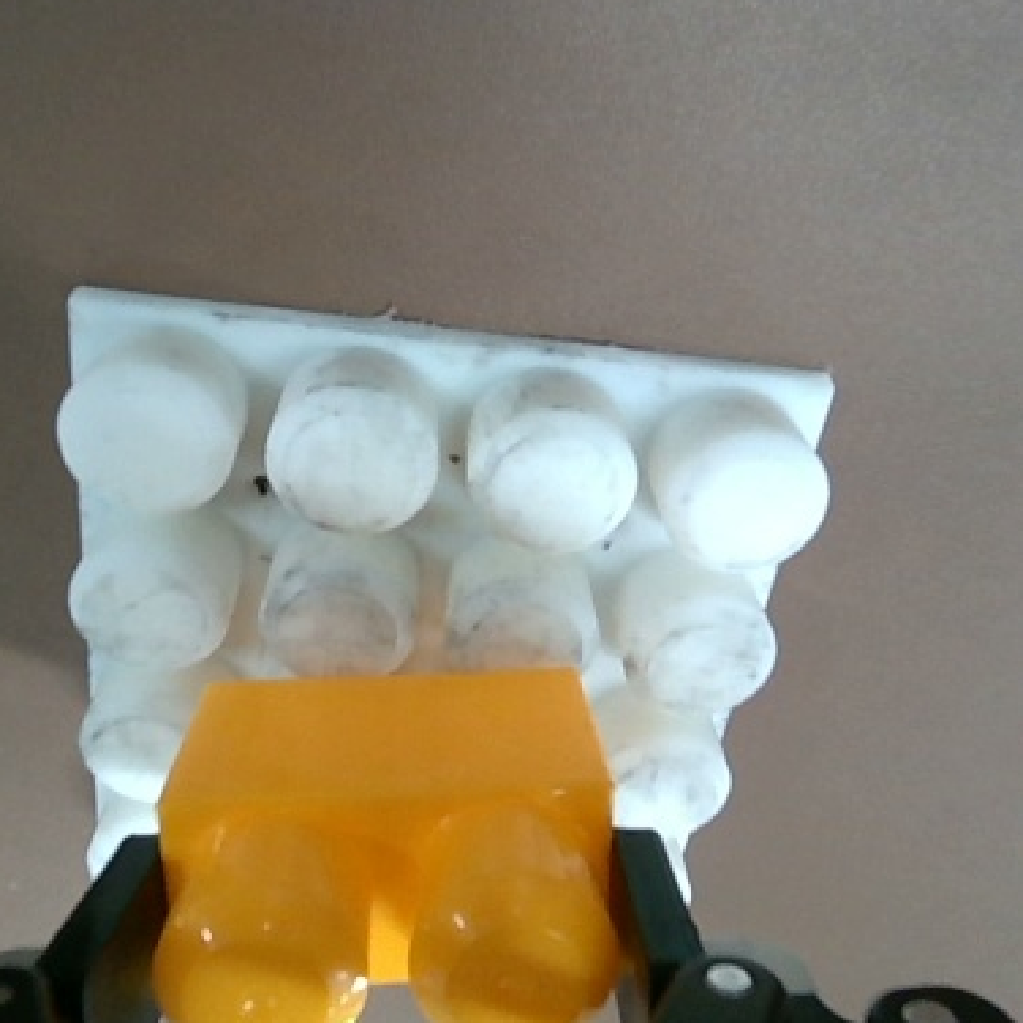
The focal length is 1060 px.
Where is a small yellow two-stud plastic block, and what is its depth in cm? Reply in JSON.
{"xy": [363, 831], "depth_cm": 14.7}
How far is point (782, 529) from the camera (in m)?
0.172
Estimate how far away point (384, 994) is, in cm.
26.6
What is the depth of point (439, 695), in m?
0.173
